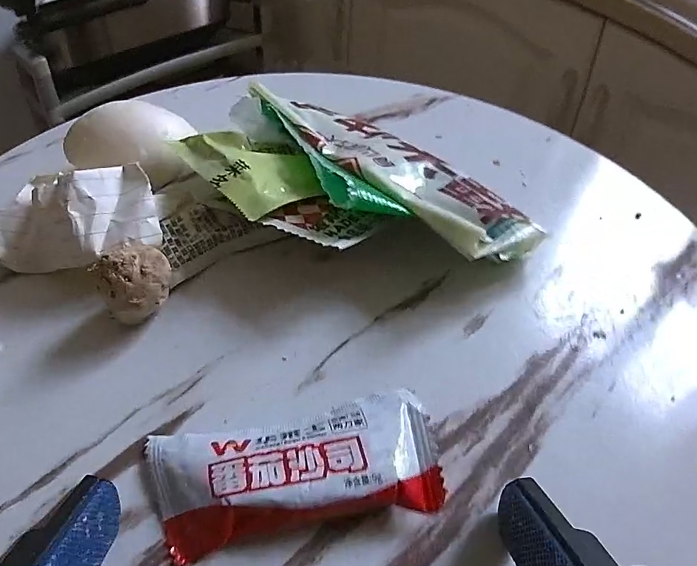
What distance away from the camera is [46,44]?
0.513 m

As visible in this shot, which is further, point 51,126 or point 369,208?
point 51,126

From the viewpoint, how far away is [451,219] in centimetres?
14.4

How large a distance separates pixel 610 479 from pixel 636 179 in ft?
0.630

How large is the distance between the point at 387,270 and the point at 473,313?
0.033 metres

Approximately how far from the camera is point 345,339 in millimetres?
138

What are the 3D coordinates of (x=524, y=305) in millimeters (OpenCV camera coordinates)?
(62, 6, 153)

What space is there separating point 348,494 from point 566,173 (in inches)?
7.85

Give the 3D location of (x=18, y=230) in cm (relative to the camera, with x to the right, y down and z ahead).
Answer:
(-13.0, -2.6, 14.7)

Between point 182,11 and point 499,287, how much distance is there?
69.7 cm

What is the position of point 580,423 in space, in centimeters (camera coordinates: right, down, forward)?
(7.2, 4.0, 12.2)

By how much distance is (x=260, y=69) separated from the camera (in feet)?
2.597

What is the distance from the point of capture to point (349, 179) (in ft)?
0.461

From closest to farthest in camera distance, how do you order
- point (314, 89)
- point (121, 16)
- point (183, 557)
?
point (183, 557)
point (314, 89)
point (121, 16)

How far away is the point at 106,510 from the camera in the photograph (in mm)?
88

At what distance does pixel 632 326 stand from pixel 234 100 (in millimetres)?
233

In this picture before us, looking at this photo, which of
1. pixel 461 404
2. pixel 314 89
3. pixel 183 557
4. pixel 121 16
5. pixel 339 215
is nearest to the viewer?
pixel 183 557

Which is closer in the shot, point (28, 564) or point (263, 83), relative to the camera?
point (28, 564)

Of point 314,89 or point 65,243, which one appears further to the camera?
point 314,89

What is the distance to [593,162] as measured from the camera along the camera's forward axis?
0.233m

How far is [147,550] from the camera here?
0.090 metres

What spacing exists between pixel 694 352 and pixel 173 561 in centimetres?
19.7

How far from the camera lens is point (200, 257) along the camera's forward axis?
0.155 metres
